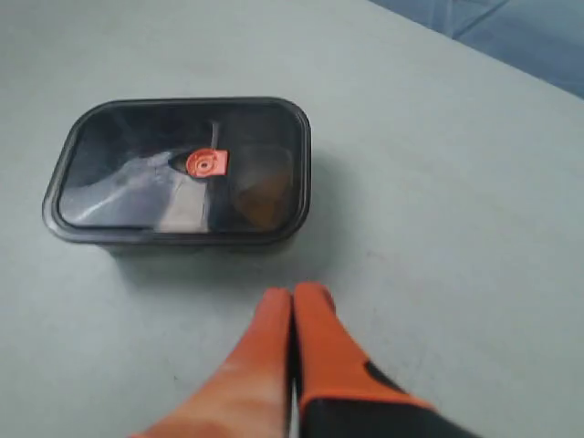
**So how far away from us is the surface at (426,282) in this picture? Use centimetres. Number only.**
39.8

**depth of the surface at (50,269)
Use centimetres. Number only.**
43.3

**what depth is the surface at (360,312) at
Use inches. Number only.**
15.4

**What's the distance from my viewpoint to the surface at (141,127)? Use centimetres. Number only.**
41.5

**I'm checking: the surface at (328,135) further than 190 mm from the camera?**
yes

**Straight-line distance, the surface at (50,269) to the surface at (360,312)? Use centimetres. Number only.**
29.5

